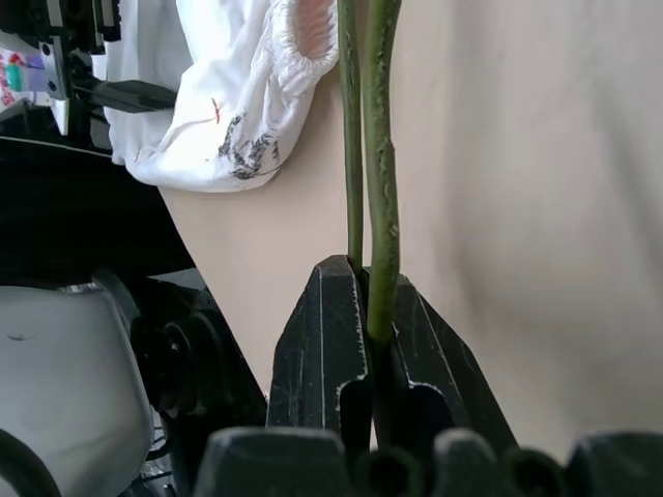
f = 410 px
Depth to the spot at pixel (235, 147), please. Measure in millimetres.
Roughly 154 mm.

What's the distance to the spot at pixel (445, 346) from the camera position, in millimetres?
Roughly 66 mm.

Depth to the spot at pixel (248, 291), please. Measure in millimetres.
Roughly 213 mm.

